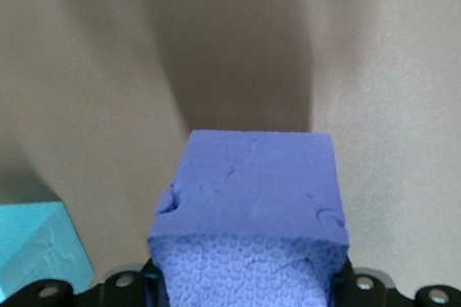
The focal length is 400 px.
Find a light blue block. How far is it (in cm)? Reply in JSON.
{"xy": [4, 247], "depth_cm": 20.8}
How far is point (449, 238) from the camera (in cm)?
23.0
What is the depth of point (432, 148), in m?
0.207
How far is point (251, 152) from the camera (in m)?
0.155
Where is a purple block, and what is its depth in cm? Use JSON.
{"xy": [248, 235], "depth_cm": 11.7}
